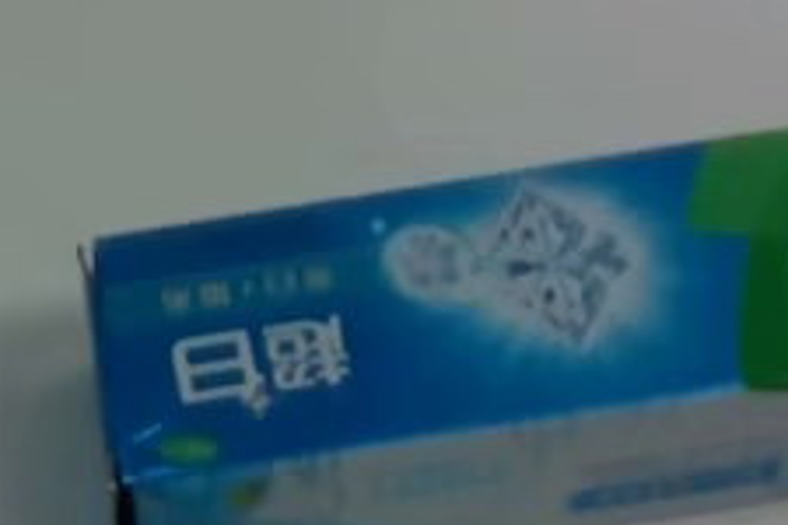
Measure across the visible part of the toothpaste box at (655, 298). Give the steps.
Physical size: about 6.6 cm
Edge pixels: (632, 154), (689, 510)
Apparent size = sqrt((689 - 632)^2 + (510 - 154)^2) = 361 px
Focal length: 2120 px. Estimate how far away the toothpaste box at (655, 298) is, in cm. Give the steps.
Distance = focal length * physical size / apparent size = 2120 * 6.6 / 361 = 38.8 cm
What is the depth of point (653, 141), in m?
0.461
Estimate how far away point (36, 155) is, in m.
0.468
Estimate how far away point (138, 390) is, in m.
0.375
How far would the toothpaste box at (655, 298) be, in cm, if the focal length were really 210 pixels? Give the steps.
Distance = focal length * physical size / apparent size = 210 * 6.6 / 361 = 3.8 cm
